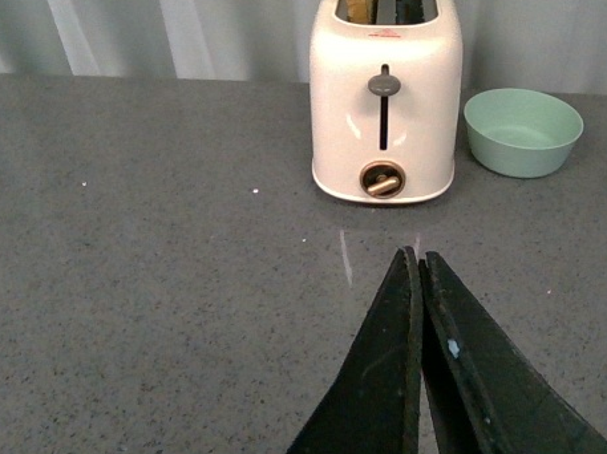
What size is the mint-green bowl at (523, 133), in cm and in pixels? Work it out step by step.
True size ≈ 11.4 cm
Edges: (468, 133), (581, 133)
Size in pixels = 581 − 468 = 113 px
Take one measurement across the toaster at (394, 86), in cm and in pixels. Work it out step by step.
True size ≈ 12.2 cm
Edges: (310, 86), (458, 86)
Size in pixels = 458 − 310 = 148 px
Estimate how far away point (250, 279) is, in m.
0.421
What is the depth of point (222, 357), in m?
0.361
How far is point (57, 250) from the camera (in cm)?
44.8
